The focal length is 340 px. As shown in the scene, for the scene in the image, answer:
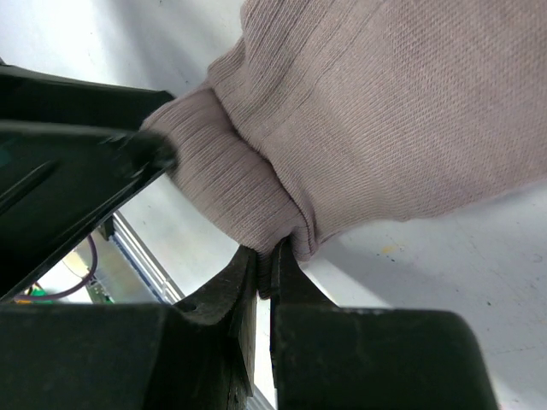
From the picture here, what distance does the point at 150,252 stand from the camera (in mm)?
350

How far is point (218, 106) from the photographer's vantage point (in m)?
0.128

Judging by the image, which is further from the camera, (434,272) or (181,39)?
(181,39)

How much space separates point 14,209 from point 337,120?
10.9 cm

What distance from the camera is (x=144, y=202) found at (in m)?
0.286

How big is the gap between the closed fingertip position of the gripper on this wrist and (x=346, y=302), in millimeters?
45

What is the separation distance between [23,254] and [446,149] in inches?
5.45

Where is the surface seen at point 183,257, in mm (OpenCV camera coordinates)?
(-82, 46, 285)

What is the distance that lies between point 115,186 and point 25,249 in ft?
0.129

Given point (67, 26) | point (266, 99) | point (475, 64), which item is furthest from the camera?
point (67, 26)

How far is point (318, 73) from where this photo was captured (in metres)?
0.098

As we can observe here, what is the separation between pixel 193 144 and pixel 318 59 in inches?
2.11

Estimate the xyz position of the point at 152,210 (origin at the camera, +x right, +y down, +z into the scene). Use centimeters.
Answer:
(-10.7, 0.6, 28.1)

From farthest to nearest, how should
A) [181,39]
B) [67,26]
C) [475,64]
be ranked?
[67,26], [181,39], [475,64]

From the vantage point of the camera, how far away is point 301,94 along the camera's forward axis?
0.350 ft

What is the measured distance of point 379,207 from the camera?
0.351ft

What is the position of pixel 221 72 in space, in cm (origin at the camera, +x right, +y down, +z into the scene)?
(-2.2, -4.9, 12.4)

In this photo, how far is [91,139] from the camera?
0.107 m

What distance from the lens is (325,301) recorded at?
0.081m

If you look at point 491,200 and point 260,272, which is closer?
point 491,200

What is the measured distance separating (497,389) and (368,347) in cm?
12.0

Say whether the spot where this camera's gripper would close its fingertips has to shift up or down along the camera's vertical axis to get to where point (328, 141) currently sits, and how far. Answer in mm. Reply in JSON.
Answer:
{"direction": "up", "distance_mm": 38}

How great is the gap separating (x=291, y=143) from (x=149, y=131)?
0.163 feet

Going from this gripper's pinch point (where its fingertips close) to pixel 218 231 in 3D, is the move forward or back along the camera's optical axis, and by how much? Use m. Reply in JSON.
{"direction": "forward", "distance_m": 0.062}

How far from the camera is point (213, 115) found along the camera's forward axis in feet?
0.411

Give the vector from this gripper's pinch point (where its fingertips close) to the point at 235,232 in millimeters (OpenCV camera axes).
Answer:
(-12, -7, -21)

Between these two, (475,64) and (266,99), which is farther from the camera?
(266,99)
